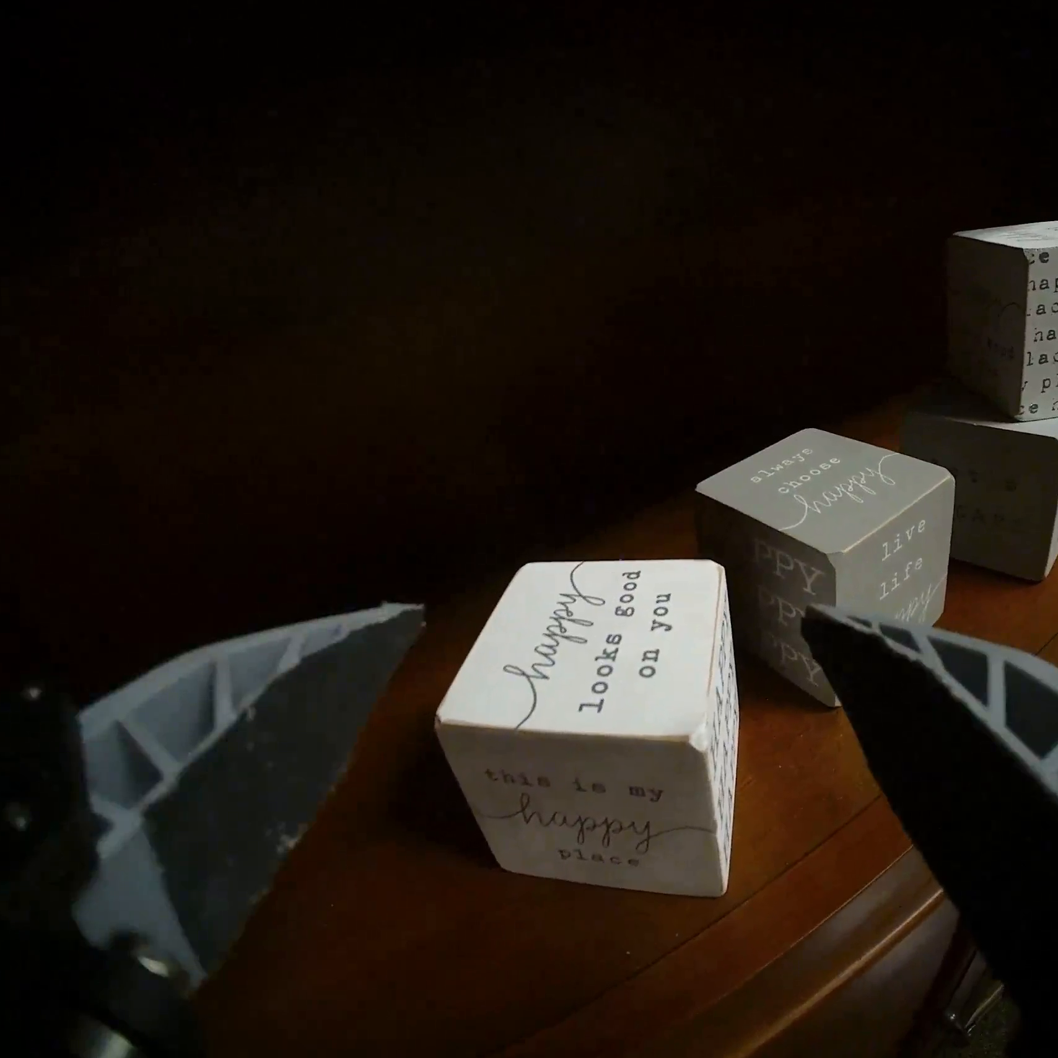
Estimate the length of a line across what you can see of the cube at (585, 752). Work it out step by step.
Actual span ≈ 10.4 cm
Endpoints: (581, 881), (592, 561)
Span in the image = sqrt((592 - 581)^2 + (881 - 561)^2) = 320 px
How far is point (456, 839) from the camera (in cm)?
20.6
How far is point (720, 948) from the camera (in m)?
0.156
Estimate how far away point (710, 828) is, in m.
0.157
